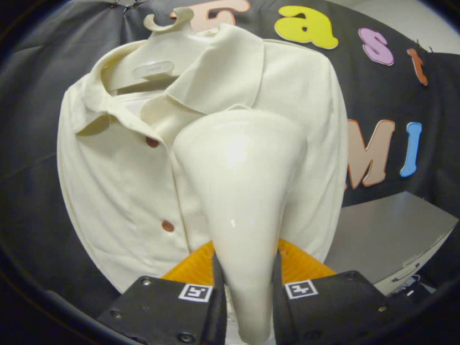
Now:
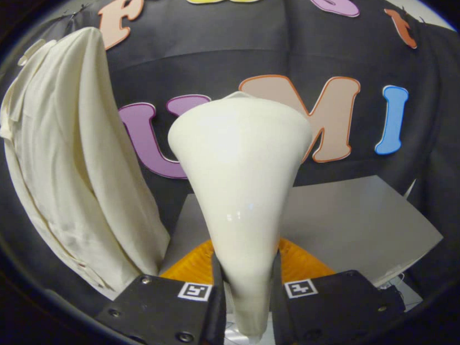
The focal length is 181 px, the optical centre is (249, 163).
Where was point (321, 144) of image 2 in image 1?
[369, 172]
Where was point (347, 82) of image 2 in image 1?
[388, 124]
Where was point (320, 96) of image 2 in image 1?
[372, 135]
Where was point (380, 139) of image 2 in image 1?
[403, 165]
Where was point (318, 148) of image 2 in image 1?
[366, 175]
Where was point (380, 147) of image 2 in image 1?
[403, 171]
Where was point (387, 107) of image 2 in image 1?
[408, 139]
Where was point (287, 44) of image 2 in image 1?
[352, 93]
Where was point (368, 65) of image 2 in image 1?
[397, 107]
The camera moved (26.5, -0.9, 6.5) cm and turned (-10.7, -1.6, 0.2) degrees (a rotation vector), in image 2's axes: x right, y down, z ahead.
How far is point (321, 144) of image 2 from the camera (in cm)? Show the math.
In image 1: (369, 172)
Lens distortion: too large to triangulate
Depth ≈ 51.1 cm
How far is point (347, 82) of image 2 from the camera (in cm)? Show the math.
In image 1: (388, 124)
Lens distortion: too large to triangulate
Depth ≈ 41.5 cm
